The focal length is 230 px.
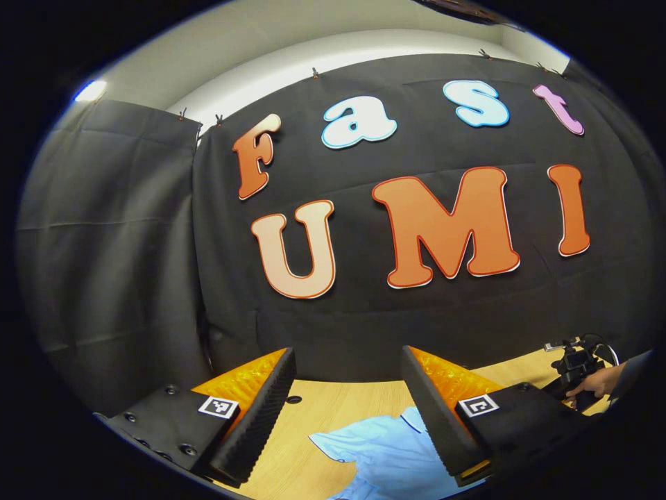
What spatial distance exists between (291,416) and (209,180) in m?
1.126

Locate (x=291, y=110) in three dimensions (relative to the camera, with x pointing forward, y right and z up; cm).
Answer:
(72.8, -17.9, 64.7)

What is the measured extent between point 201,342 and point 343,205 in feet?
3.037

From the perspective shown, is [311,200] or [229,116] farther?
[229,116]

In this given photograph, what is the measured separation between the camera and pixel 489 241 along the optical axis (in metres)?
0.461

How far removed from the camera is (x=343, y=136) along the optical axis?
628 mm

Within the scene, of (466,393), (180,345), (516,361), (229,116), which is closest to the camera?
(466,393)

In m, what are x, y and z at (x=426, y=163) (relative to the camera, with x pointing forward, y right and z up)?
(0.520, 0.247, 0.267)

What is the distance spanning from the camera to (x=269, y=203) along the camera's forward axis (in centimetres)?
75.2

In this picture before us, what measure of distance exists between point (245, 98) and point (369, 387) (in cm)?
161.1

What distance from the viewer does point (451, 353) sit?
521mm

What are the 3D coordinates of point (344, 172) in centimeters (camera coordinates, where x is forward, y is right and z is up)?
(61.9, 3.1, 25.9)

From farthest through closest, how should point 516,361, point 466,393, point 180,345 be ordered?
point 180,345, point 516,361, point 466,393

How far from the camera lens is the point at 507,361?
46.5 cm

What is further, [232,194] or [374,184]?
[232,194]

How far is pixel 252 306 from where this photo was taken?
0.806m

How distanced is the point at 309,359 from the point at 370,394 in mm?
248

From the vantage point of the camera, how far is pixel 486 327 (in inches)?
18.96

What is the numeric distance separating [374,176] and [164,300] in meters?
0.999

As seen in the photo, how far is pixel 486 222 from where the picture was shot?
460 mm

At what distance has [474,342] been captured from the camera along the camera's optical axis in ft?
1.626

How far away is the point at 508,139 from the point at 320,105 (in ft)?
2.180

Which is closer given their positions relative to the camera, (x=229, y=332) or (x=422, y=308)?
(x=422, y=308)
